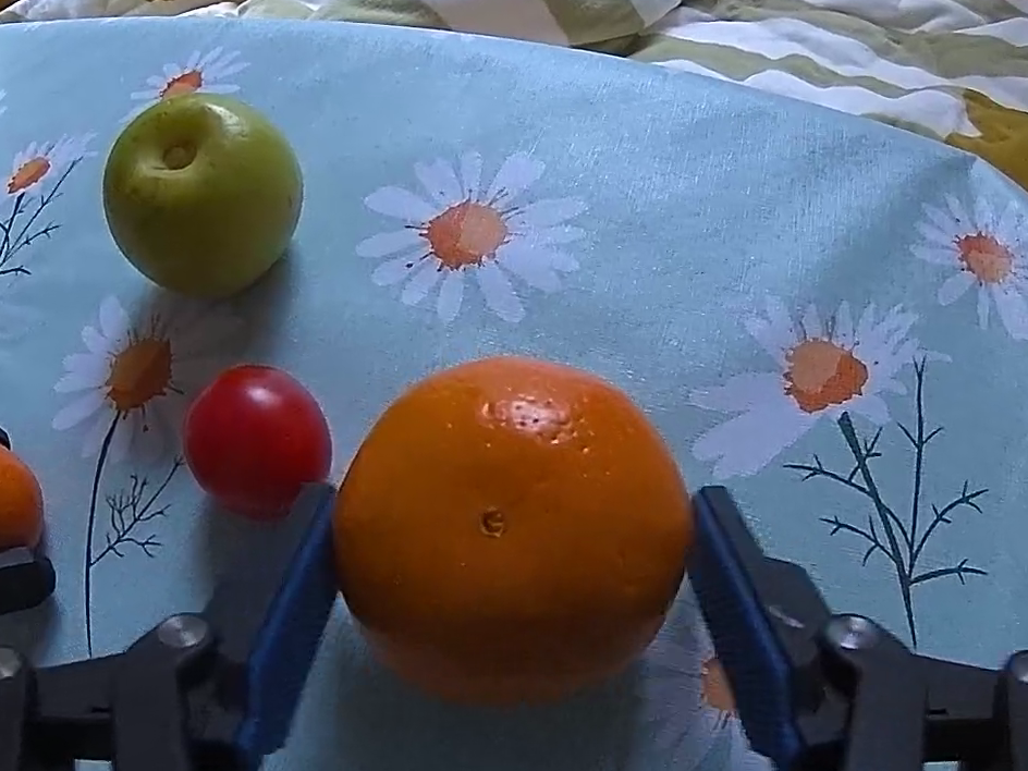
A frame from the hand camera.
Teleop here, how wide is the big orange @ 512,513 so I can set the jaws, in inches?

2.2 in

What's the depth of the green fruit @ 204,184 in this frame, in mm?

139 mm

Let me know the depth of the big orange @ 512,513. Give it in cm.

8.9 cm

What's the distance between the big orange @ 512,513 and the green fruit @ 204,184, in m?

0.104 m

